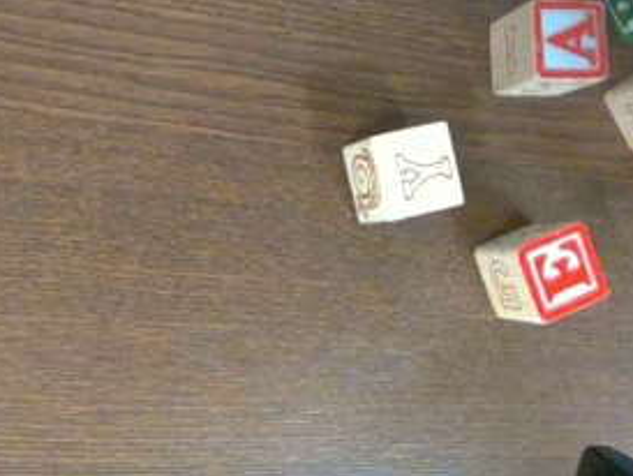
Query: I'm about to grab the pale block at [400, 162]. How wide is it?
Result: about 3.7 cm
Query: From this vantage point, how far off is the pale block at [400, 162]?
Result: about 26.2 cm
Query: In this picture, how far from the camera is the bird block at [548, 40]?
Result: about 27.2 cm
